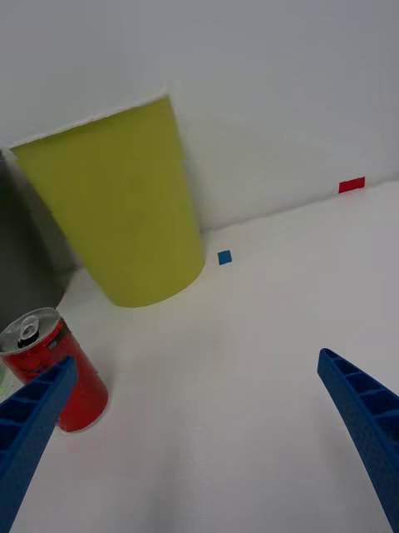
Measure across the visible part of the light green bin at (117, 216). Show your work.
Real size ≈ 22.8 cm
Edges: (89, 122), (151, 304)
Size in the image = √((151 − 89)² + (304 − 122)²) = 192 px
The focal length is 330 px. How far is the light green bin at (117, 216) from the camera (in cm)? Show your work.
Depth = focal length × real size ÷ size in the image = 330 × 22.8 ÷ 192 = 39.2 cm
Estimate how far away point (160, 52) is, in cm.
43.6
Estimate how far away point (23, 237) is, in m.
0.46
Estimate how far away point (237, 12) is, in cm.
42.0
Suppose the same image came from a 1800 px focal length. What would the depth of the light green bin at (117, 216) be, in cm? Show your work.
Depth = focal length × real size ÷ size in the image = 1800 × 22.8 ÷ 192 = 213.8 cm
